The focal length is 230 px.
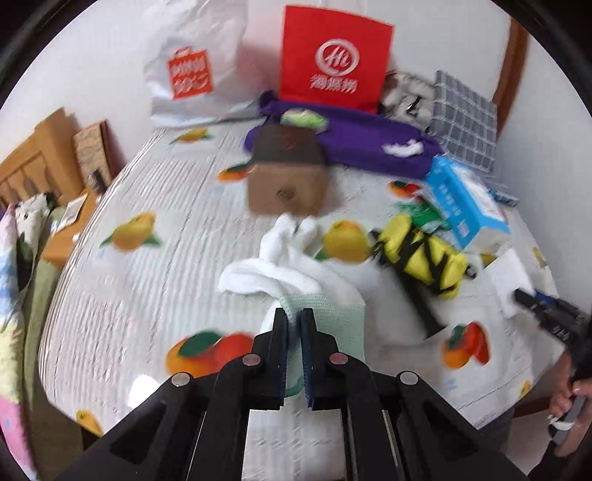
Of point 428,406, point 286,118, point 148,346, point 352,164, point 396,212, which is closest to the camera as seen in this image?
point 428,406

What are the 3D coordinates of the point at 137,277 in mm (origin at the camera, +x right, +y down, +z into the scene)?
(-155, 20, 189)

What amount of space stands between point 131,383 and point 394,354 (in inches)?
8.93

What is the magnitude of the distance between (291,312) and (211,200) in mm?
196

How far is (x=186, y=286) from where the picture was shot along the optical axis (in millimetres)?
191

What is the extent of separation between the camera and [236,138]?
14.00 inches

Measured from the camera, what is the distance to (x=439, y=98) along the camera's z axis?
0.329m

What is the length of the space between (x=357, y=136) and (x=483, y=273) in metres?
0.340

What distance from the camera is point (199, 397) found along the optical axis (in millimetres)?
63

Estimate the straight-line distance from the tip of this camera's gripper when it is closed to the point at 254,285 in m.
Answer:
0.048

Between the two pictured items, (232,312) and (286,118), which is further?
(286,118)

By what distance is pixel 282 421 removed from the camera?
0.136 m

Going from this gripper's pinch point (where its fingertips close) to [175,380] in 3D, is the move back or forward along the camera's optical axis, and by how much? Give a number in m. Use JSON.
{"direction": "back", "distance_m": 0.068}

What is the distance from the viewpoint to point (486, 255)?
254 millimetres

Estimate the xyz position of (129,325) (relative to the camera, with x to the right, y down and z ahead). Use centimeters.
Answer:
(-14.8, 6.1, 16.1)

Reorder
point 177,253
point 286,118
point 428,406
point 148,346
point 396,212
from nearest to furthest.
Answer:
point 428,406 → point 148,346 → point 177,253 → point 396,212 → point 286,118

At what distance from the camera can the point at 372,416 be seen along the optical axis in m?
0.050

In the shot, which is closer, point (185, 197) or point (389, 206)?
point (185, 197)

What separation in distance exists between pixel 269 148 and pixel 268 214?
2.89 inches

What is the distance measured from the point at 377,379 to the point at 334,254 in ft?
0.543

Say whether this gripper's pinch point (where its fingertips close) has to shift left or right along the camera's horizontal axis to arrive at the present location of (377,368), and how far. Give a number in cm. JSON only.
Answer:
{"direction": "right", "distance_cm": 7.1}

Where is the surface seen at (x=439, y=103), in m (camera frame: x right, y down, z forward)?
(0.323, -0.340, 0.336)

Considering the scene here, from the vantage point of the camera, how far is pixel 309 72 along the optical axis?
14.01 inches

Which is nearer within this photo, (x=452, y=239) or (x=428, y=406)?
(x=428, y=406)

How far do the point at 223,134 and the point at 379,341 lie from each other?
1.328ft

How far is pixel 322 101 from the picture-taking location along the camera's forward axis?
1.346 feet

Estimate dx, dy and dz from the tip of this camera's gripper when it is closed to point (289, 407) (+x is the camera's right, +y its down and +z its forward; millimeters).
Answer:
(-2, 77, 12)
